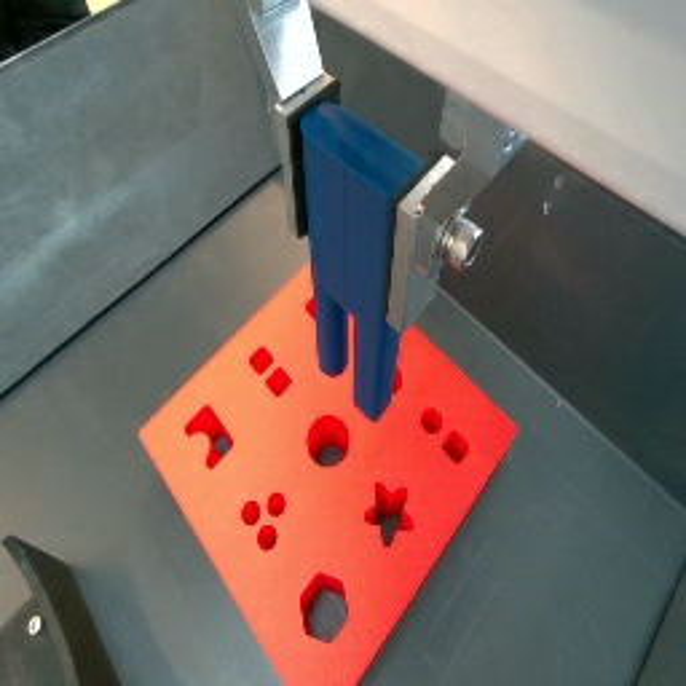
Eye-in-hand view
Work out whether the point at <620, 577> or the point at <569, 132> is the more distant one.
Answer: the point at <620, 577>
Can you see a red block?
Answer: yes
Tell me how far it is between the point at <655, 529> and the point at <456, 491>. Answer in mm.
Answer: ~186 mm
